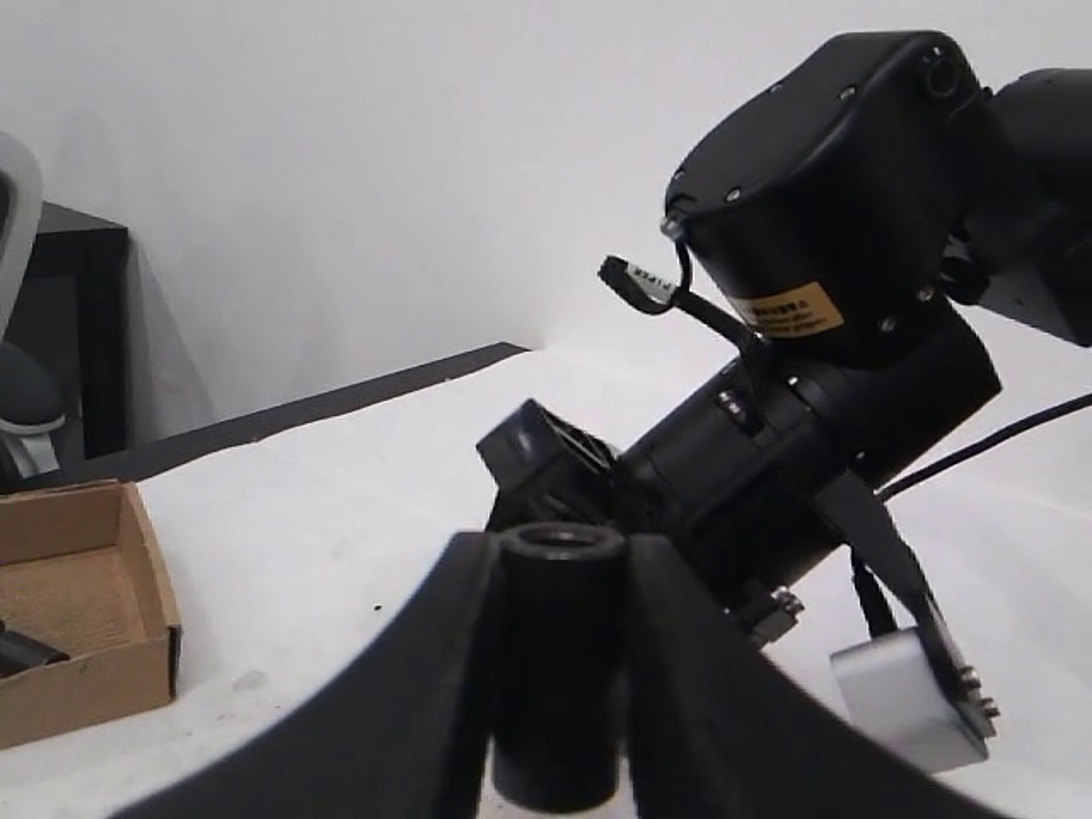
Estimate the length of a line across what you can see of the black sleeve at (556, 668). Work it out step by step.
Real size ≈ 1.6 cm
Endpoints: (499, 666), (622, 671)
Size in pixels = √((622 − 499)² + (671 − 666)²) = 123 px
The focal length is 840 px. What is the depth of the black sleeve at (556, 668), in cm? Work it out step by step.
Distance from the camera = focal length × real size / size in pixels = 840 × 1.6 / 123 = 10.9 cm
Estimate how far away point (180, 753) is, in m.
0.36
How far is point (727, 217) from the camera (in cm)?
22.3
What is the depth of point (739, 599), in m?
0.24
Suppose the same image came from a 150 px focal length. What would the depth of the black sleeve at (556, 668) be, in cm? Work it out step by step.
Distance from the camera = focal length × real size / size in pixels = 150 × 1.6 / 123 = 2.0 cm
